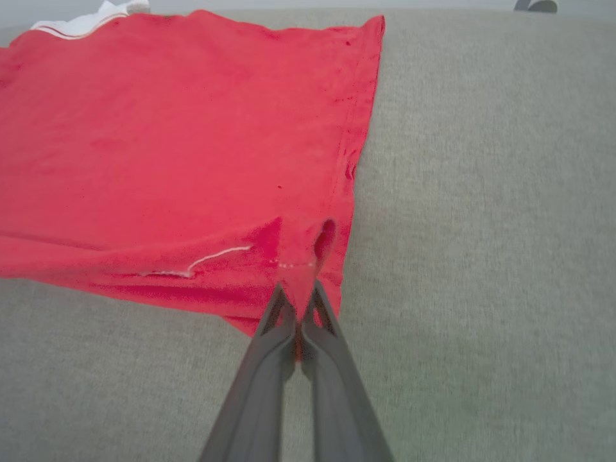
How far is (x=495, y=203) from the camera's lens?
21.3 cm

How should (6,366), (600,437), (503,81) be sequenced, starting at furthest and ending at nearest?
1. (503,81)
2. (6,366)
3. (600,437)

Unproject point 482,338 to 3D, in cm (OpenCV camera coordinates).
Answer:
(9.9, 6.2, 18.4)

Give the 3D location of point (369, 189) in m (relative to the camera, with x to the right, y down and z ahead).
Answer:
(0.042, -0.028, 0.221)

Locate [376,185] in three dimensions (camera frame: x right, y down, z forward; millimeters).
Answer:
(47, -31, 222)

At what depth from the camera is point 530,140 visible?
0.763ft

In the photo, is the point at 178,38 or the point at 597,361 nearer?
the point at 597,361

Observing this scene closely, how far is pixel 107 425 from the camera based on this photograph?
18.4 cm

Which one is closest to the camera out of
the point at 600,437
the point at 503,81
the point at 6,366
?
the point at 600,437

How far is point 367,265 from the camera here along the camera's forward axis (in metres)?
0.202

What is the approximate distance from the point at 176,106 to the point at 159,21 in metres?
0.135

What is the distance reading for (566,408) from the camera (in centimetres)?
16.7

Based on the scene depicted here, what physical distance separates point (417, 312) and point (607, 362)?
10.4 centimetres

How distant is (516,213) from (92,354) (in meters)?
0.290

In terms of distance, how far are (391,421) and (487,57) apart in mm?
294

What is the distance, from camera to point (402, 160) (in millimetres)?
228

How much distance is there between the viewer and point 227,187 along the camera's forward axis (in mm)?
220

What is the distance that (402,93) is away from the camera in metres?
0.256

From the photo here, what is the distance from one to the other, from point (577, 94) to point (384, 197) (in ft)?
0.613

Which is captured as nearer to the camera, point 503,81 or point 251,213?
point 251,213

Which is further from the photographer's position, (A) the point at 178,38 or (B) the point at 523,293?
(A) the point at 178,38

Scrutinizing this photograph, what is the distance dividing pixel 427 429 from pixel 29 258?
272mm

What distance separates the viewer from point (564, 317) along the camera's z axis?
7.28 inches
